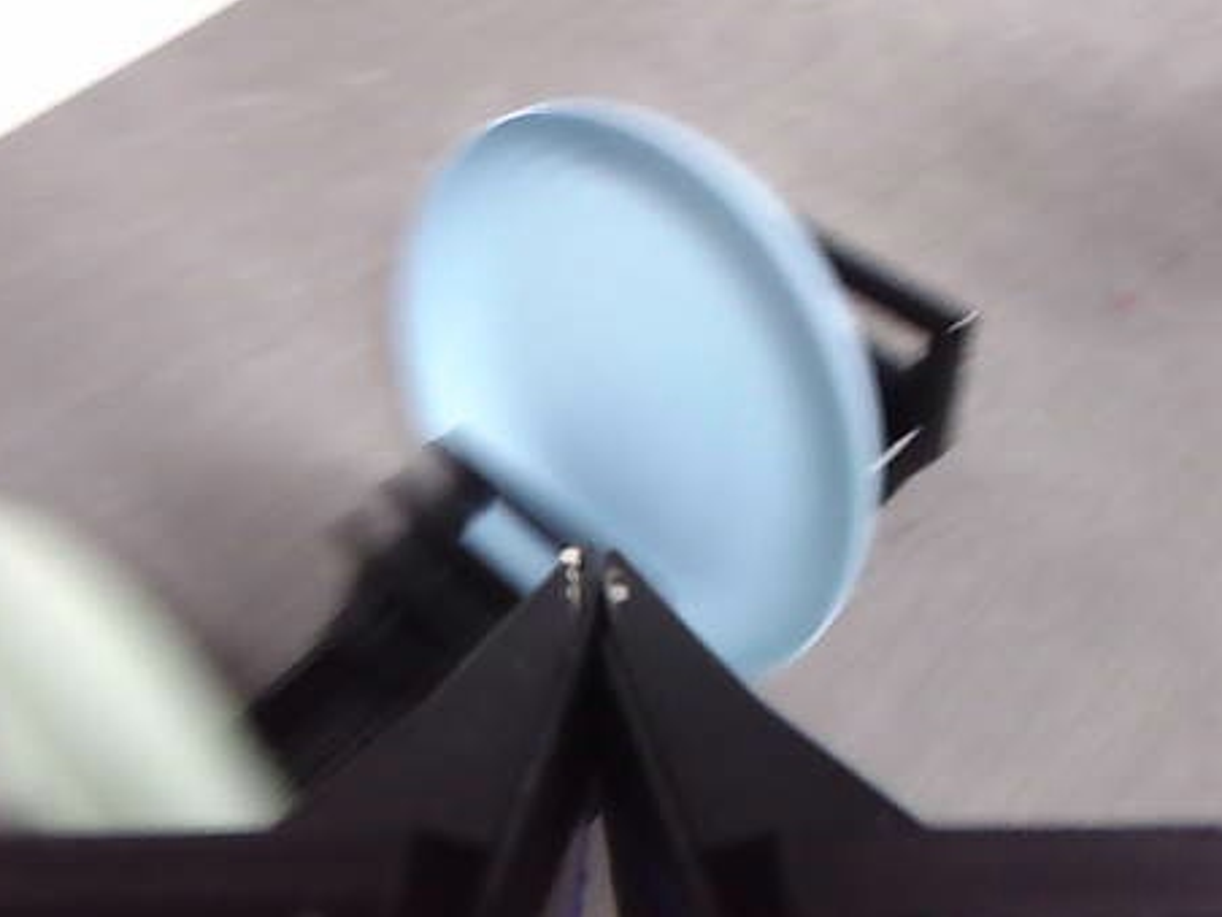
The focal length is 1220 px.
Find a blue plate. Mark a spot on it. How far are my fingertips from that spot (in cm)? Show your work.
Where the fingertips would meet: pixel (603, 640), depth ≈ 12.3 cm
Blue plate: pixel (631, 342), depth ≈ 43.7 cm
Forward = object depth - fingertip depth = 43.7 - 12.3 = 31.4 cm
Right of the fingertips ≈ 1.2 cm
Down from the fingertips ≈ -3.1 cm
Total distance = √(forward² + right² + down²) = √(31.4² + 1.2² + (-3.1)²) = 31.6 cm
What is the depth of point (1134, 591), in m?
0.459
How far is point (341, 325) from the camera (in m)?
0.590
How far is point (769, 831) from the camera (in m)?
0.075
